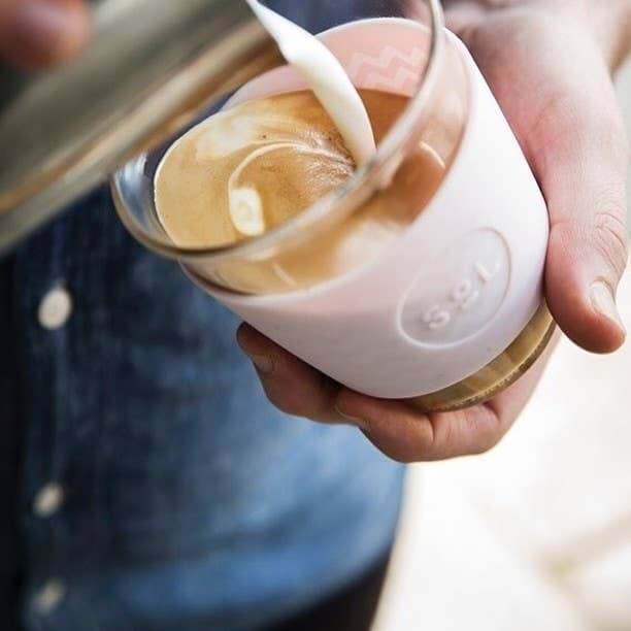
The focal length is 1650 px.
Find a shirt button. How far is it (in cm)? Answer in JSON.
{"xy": [55, 308], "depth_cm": 47.6}
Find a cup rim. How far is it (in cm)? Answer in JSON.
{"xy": [338, 192], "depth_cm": 36.1}
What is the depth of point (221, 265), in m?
0.37
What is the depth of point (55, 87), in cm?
31.7
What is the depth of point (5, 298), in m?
0.47
